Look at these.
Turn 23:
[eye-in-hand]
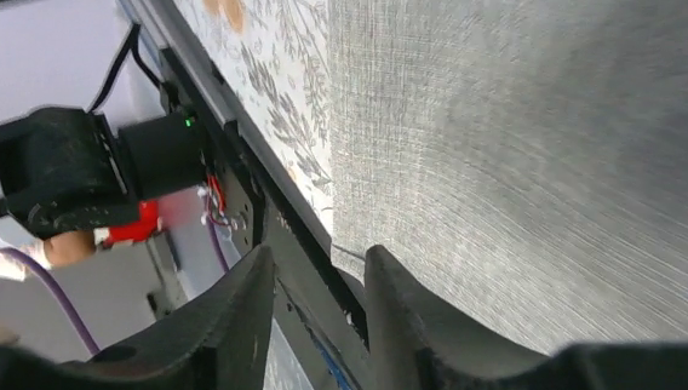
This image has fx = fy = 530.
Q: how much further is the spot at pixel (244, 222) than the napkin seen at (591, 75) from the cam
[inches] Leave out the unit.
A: 10.3
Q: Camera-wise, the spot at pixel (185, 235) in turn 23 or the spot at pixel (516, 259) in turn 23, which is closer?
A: spot at pixel (516, 259) in turn 23
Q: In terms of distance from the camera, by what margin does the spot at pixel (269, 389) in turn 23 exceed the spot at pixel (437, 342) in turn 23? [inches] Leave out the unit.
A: 17.8
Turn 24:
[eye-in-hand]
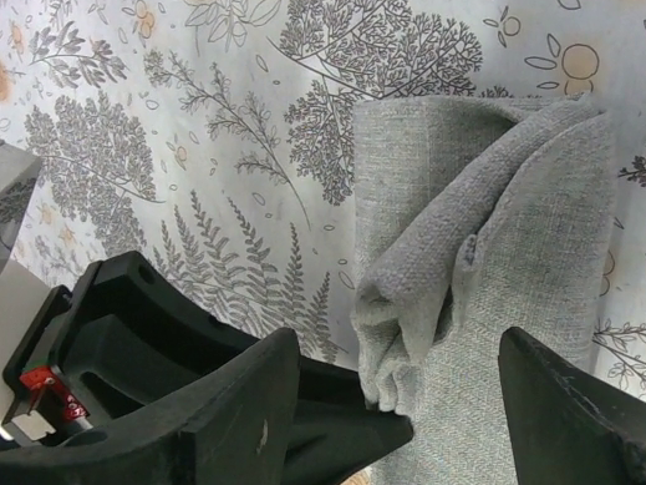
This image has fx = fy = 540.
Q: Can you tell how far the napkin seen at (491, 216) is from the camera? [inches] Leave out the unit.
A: 5.6
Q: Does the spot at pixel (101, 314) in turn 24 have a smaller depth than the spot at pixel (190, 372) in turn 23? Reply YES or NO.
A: NO.
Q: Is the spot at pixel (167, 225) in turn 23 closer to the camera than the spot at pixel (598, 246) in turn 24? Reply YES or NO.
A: NO.
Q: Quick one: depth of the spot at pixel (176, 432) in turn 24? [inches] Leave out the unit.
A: 3.1
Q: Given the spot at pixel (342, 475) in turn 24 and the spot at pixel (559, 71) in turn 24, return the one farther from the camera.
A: spot at pixel (342, 475) in turn 24
